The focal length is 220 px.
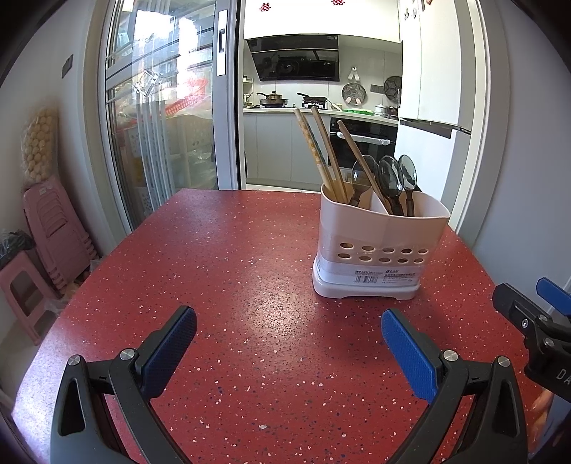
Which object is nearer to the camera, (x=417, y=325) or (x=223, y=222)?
(x=417, y=325)

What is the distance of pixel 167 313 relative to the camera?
0.24 meters

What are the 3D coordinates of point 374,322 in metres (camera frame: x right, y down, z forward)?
(0.106, 0.096, 0.245)

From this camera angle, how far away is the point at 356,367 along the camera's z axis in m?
0.20

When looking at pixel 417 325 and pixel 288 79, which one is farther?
pixel 288 79

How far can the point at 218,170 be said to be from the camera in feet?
1.99

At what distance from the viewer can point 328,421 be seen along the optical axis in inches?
5.88

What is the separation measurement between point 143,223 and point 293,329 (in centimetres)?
42.3

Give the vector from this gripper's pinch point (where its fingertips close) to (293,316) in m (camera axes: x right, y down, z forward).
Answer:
(0.007, 0.052, 0.123)

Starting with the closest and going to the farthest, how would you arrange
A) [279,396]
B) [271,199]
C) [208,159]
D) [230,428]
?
[230,428]
[279,396]
[271,199]
[208,159]

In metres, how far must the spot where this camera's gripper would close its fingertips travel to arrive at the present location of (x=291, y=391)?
0.12

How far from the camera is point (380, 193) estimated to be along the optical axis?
0.25m

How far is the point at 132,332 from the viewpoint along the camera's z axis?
0.21m

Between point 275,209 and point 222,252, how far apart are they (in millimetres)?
180

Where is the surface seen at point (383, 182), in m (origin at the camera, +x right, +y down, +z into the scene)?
(0.115, -0.075, 0.242)

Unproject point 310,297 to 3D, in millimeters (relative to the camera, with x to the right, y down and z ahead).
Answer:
(29, 70, 279)

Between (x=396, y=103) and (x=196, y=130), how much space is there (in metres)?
2.08

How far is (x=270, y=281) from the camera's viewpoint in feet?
1.00

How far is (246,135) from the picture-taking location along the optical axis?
6.236 feet

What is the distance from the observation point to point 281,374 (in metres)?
0.19

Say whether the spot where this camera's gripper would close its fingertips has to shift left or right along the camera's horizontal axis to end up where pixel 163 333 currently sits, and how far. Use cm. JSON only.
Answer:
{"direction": "left", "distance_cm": 5.0}

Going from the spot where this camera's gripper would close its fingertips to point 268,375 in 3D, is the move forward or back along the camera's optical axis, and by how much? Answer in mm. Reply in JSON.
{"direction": "forward", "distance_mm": 60}

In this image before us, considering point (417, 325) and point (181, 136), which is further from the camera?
point (181, 136)

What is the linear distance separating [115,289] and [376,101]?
2.47 m

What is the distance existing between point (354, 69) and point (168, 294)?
247.0 centimetres

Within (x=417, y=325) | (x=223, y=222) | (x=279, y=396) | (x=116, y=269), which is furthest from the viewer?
(x=223, y=222)

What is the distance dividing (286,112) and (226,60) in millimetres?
1453
